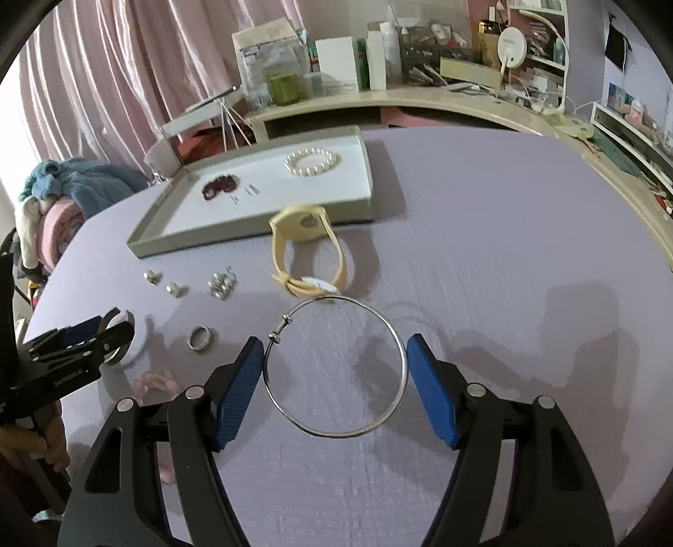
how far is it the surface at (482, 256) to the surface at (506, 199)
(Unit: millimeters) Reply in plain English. As the crow flies, the surface at (482, 256) to the surface at (506, 199) is 99 millimeters.
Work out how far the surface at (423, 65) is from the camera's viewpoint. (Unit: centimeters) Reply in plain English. The distance between the lens and the surface at (423, 65) is 66.3 centimeters.
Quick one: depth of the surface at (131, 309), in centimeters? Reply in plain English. The range from the camera to the surface at (131, 309) is 21.2 centimeters.
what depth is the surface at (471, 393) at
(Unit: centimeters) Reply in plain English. The camera is separated from the surface at (471, 393) by 6.8 centimeters.
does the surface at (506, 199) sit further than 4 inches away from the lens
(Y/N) Y
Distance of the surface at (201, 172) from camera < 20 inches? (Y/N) Y
